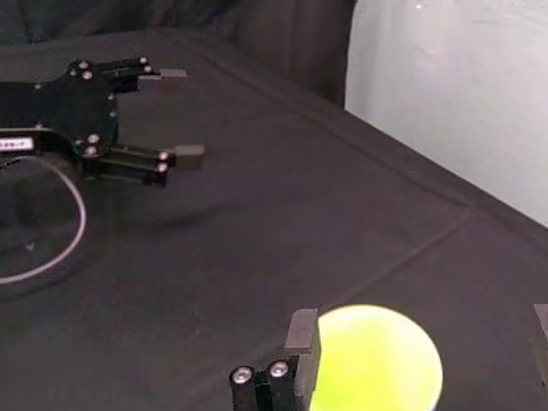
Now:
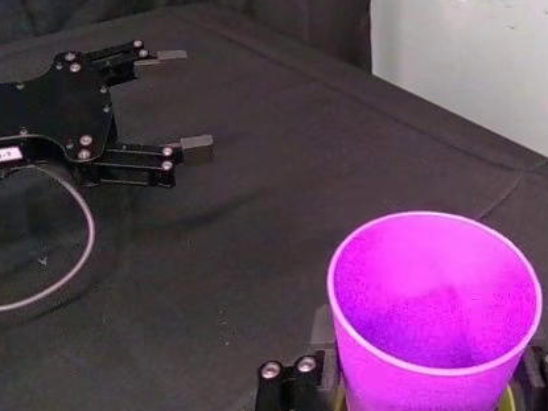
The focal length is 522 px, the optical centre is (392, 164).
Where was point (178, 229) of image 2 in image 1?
[158, 230]
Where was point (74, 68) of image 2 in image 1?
[86, 75]
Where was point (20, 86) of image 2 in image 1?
[37, 86]
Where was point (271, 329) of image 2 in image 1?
[237, 323]
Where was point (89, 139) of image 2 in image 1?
[96, 138]
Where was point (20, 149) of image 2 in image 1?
[32, 141]
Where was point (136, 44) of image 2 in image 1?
[142, 60]
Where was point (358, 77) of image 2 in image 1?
[331, 111]
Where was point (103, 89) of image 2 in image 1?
[110, 96]
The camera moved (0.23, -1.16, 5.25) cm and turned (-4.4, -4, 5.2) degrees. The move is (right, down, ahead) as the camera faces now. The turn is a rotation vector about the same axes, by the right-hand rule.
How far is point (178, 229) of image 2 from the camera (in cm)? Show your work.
In image 1: (158, 230)
Lens distortion: small
With the camera's turn undone = (158, 230) rotated by (4.4, 4, -5.2) degrees = (207, 207)
Shift in x = 207 - 178 = 29 px
Pixels from centre = 207 - 392 = -185 px
Depth = (focal length * move right - pixels from centre * move ahead) / shift = (522 * 0.23 - (-185) * 5.25) / 29 = (120.06 - (-971.25)) / 29 = 1091.31 / 29 = 37.6 cm
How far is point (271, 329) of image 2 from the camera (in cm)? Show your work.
In image 1: (237, 323)
Lens distortion: small
With the camera's turn undone = (237, 323) rotated by (4.4, 4, -5.2) degrees = (291, 289)
Shift in y = 289 - 329 = -40 px
Pixels from centre = 289 - 164 = 125 px
Depth = (focal length * move down - pixels from centre * move ahead) / shift = (522 * (-1.16) - 125 * 5.25) / (-40) = (-605.52 - 656.25) / (-40) = -1261.77 / (-40) = 31.5 cm
